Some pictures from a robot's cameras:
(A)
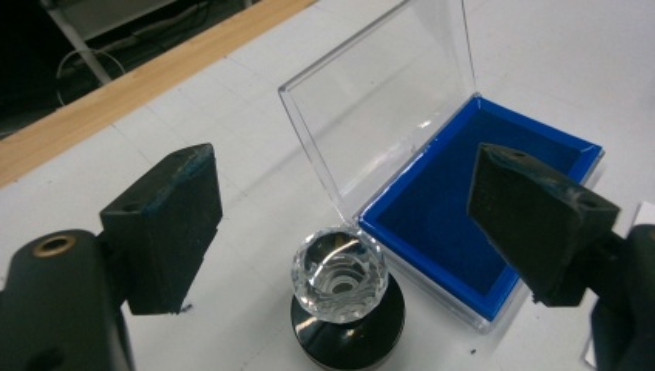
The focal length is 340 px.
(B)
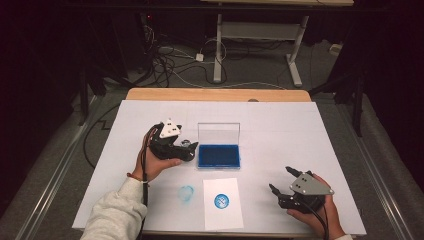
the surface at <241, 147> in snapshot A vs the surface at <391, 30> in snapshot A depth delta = 7.3 centimeters.
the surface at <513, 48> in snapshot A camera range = 29.1 centimeters.
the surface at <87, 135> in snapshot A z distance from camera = 30.7 centimeters.
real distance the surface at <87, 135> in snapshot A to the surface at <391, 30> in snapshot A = 28.9 centimeters.
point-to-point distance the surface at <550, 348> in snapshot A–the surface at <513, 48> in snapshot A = 24.6 centimeters.
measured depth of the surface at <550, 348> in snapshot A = 15.5 centimeters.
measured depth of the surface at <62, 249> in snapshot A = 6.3 centimeters.
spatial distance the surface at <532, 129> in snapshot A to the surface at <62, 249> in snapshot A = 24.3 centimeters.
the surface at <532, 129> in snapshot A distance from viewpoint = 21.6 centimeters.
